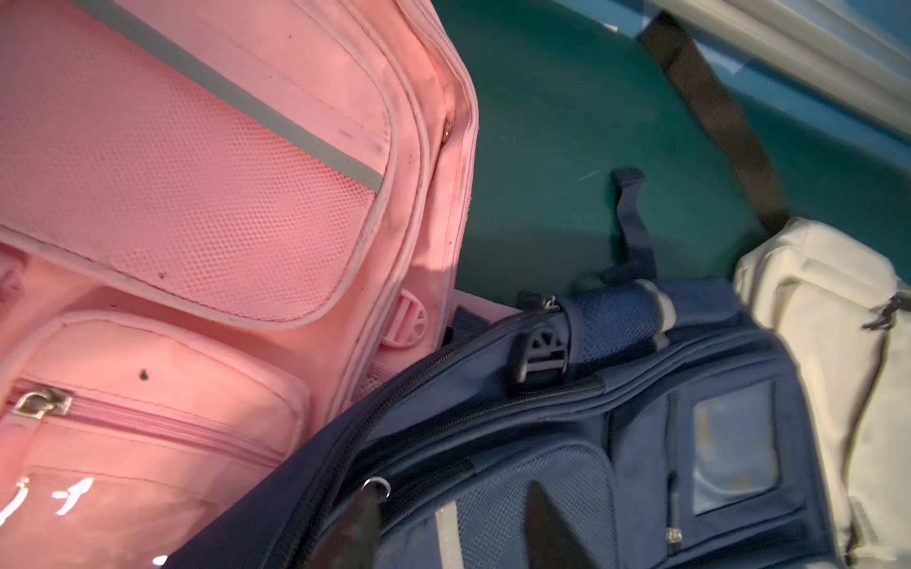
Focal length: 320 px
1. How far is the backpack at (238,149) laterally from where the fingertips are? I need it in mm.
99 mm left.
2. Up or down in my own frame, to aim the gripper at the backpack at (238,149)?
Up.
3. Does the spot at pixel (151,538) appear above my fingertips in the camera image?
No.
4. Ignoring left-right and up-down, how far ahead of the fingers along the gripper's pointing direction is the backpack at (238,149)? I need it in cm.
9.9 cm.
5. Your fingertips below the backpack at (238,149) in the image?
Yes.
